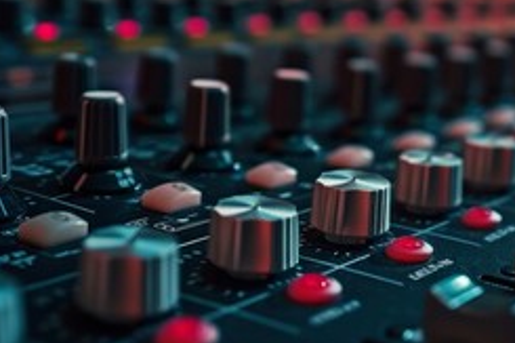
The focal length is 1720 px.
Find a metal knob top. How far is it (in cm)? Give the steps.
Location: (255, 236)
Opposite edges: (211, 234), (297, 238)
Size in pixels = √((297 − 211)² + (238 − 234)²) = 86 px
Actual size ≈ 1.2 cm
Distance = focal length × actual size ÷ size in pixels = 1720 × 1.2 ÷ 86 = 24.0 cm
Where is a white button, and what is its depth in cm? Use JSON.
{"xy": [53, 230], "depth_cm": 25.2}
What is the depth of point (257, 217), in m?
0.248
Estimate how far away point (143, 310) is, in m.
0.225
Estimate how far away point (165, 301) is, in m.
0.228
